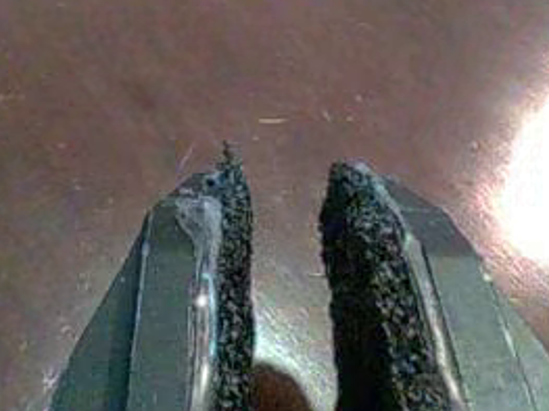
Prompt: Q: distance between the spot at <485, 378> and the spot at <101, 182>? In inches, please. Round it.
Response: 3

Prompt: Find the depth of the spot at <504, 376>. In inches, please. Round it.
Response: 3

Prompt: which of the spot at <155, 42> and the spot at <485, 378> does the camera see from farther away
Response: spot at <155, 42>

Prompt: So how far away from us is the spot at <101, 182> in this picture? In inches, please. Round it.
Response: 6

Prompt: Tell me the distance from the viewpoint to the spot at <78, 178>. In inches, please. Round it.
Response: 6

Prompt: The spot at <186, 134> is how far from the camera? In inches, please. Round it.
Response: 6

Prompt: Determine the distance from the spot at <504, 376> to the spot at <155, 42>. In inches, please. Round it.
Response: 5

